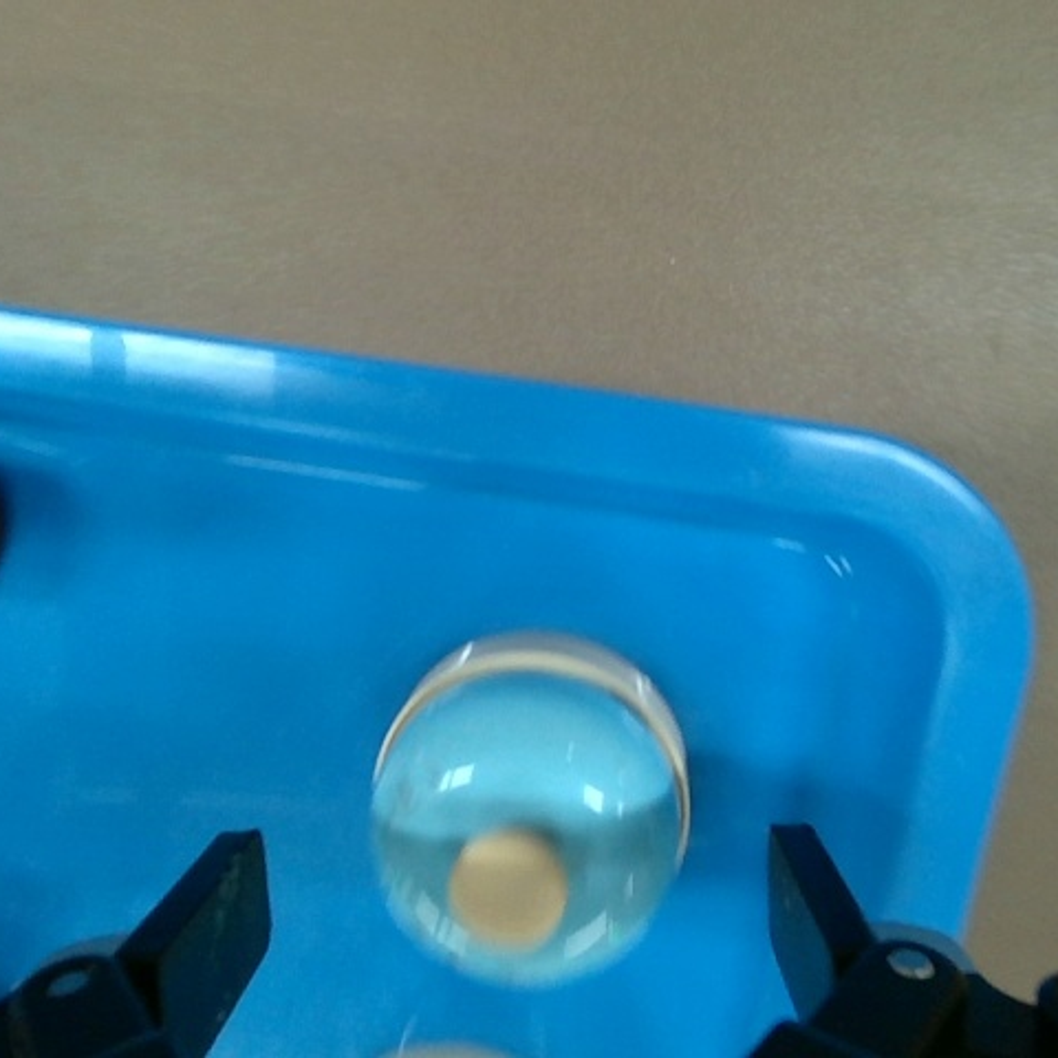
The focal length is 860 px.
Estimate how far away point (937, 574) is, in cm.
13.8
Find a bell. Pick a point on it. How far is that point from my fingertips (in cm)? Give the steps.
Where the fingertips would meet: at (517, 843), depth ≈ 16.4 cm
Bell: at (534, 805), depth ≈ 14.7 cm
Forward = object depth - fingertip depth = 14.7 - 16.4 = -1.7 cm
Right of the fingertips ≈ 0.4 cm
Down from the fingertips ≈ -1.3 cm
Total distance = √(forward² + right² + down²) = √((-1.7)² + 0.4² + (-1.3)²) = 2.2 cm
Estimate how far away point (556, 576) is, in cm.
17.4
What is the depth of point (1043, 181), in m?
0.156
